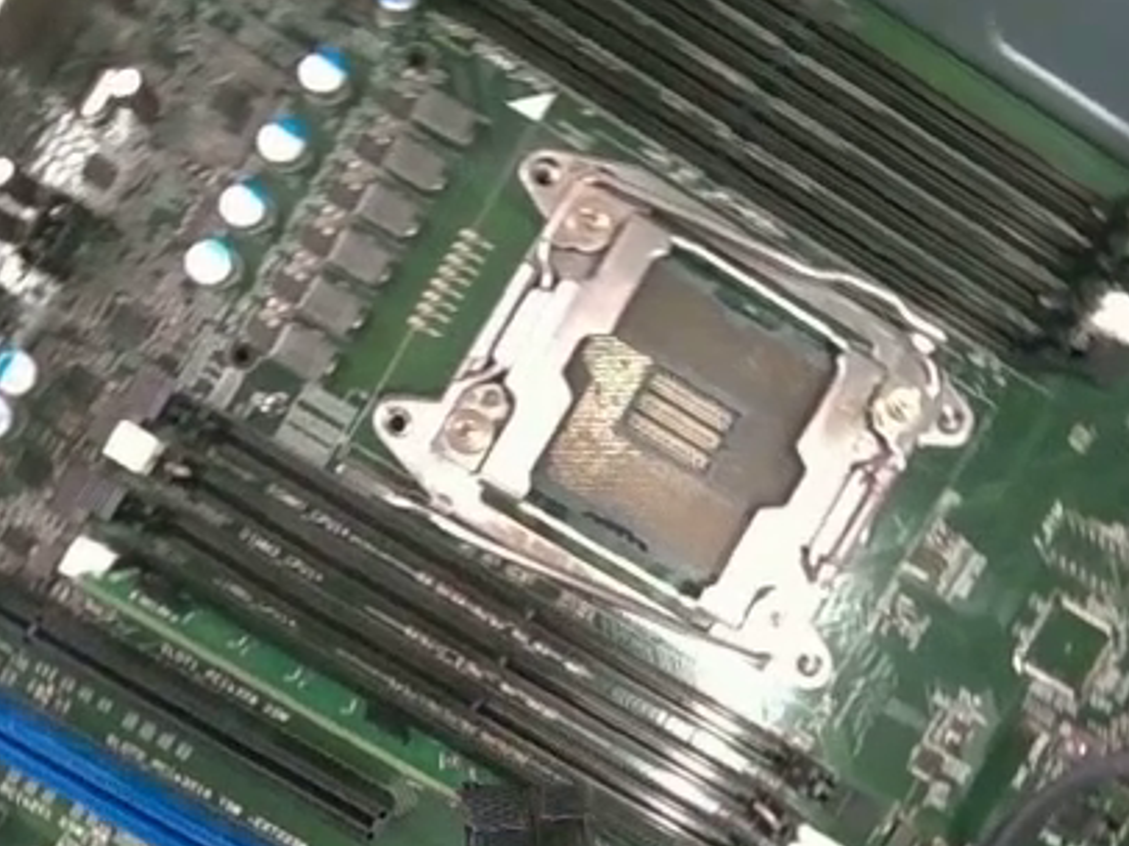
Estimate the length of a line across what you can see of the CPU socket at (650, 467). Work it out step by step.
Real size ≈ 7.6 cm
Edges: (589, 592), (763, 240)
Size in pixels = √((763 − 589)² + (592 − 240)²) = 393 px
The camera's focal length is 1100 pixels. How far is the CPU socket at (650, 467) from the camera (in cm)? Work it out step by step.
Depth = focal length × real size ÷ size in pixels = 1100 × 7.6 ÷ 393 = 21.3 cm
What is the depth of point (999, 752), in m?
0.221
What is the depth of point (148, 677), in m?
0.203
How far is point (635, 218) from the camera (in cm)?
20.6
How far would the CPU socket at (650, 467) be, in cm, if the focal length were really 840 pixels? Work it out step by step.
Depth = focal length × real size ÷ size in pixels = 840 × 7.6 ÷ 393 = 16.2 cm
